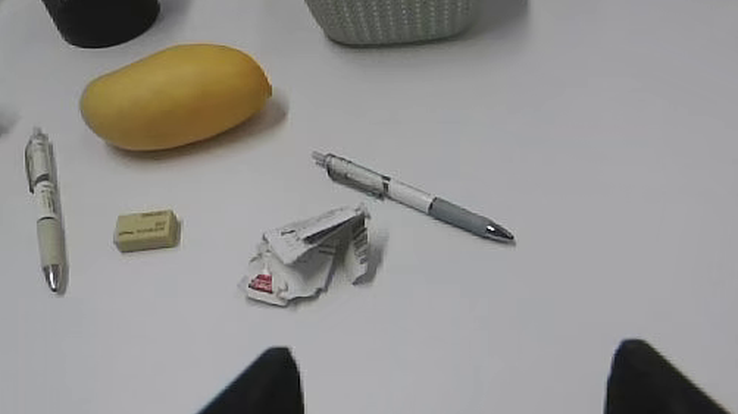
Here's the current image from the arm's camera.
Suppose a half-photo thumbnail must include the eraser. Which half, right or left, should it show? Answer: left
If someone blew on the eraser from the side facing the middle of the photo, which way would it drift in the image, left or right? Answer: left
